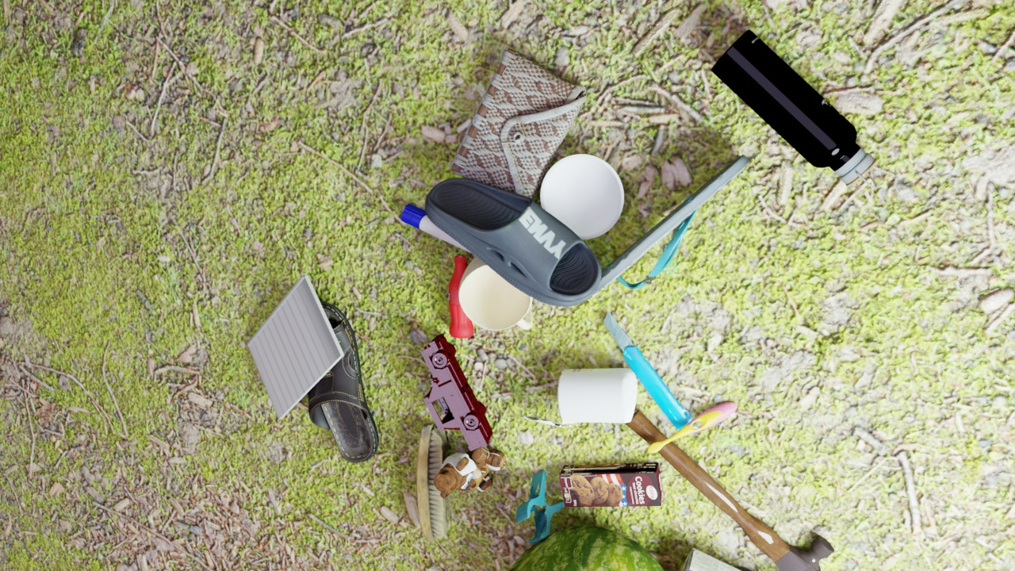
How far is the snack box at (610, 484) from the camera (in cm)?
104.9
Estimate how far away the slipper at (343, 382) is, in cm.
113.7
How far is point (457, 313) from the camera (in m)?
1.034
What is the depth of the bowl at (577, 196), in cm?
95.8
